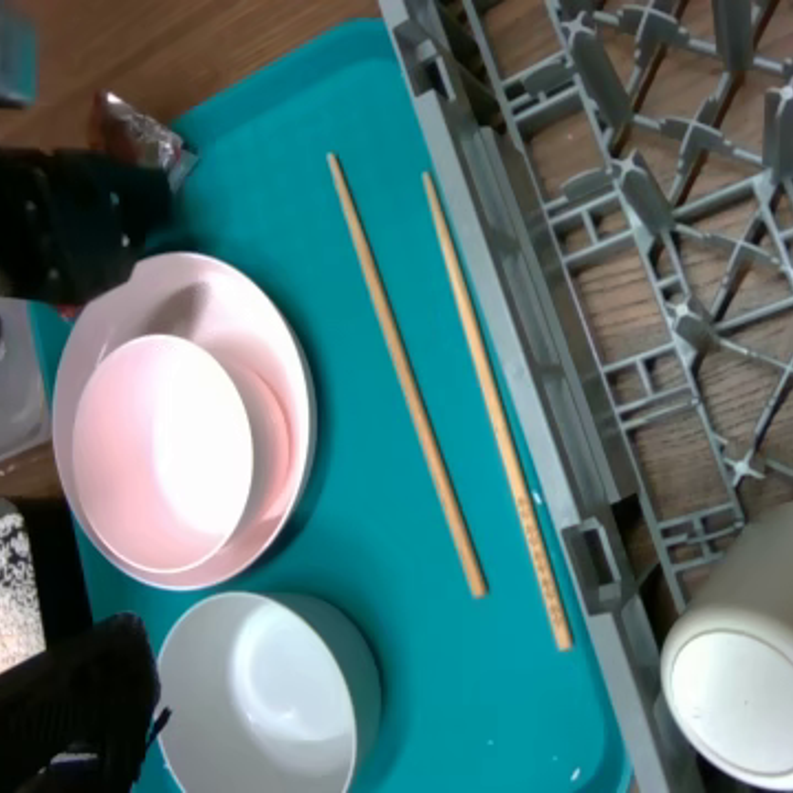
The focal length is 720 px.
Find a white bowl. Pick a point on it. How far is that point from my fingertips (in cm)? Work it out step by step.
Where the fingertips would meet: at (490, 656), depth ≈ 9.5 cm
White bowl: at (161, 437), depth ≈ 40.7 cm
Ahead = object depth - fingertip depth = 40.7 - 9.5 = 31.2 cm
Right of the fingertips ≈ -18.8 cm
Down from the fingertips ≈ -1.0 cm
Distance = √(ahead² + right² + down²) = √(31.2² + (-18.8)² + (-1.0)²) = 36.4 cm
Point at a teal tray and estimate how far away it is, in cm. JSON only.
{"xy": [501, 719], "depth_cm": 34.5}
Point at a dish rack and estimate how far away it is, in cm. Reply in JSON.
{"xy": [785, 199], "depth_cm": 29.6}
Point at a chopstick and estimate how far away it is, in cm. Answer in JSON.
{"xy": [338, 177], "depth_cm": 37.8}
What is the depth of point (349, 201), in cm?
37.5
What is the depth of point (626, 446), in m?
0.310
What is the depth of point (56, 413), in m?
0.426
